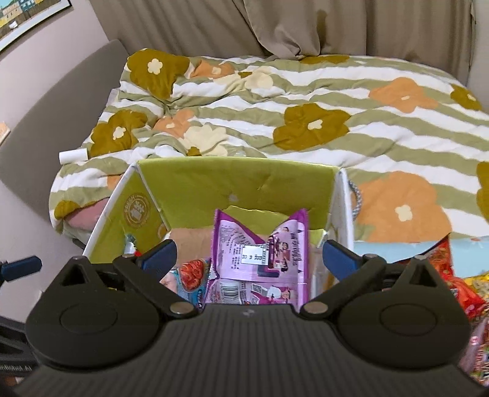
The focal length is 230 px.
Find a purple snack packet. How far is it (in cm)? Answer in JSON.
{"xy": [260, 260], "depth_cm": 20.3}
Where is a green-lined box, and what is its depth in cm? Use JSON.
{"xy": [213, 183], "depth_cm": 26.5}
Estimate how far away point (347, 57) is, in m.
0.896
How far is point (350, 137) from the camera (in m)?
0.593
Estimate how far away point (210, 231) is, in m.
0.321
